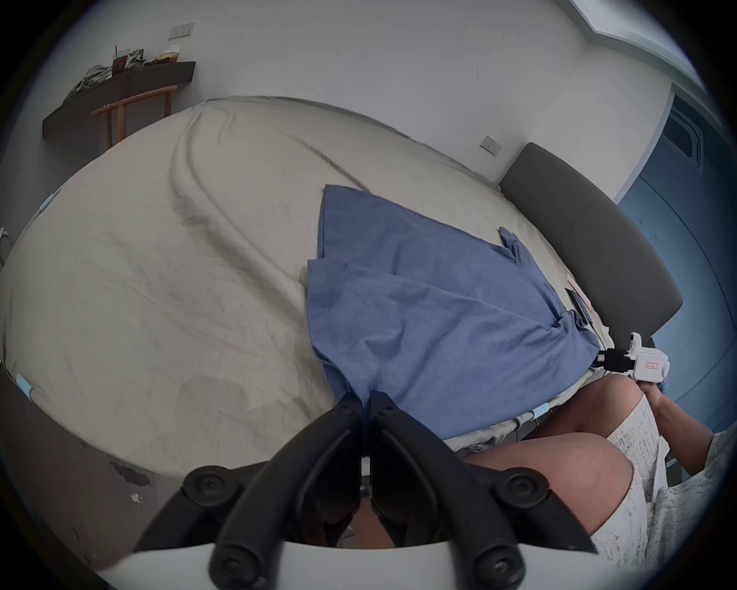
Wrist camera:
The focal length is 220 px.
farther of the surface at <207, 369> and the surface at <264, 298> = The surface at <264, 298>.
line length the surface at <264, 298> to the surface at <219, 387> = 83 mm.
the surface at <492, 379> camera distance = 215 mm.
lens-to-surface at <445, 269> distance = 305 mm.
true distance the surface at <445, 269> to the surface at <492, 379> = 161 mm.
nearer to lens (the surface at <421, 381> / the surface at <499, 189>) = The surface at <421, 381>.
the surface at <219, 387> range from camera = 121 mm.
the surface at <207, 369> to the surface at <499, 189> straight line = 1929 mm.
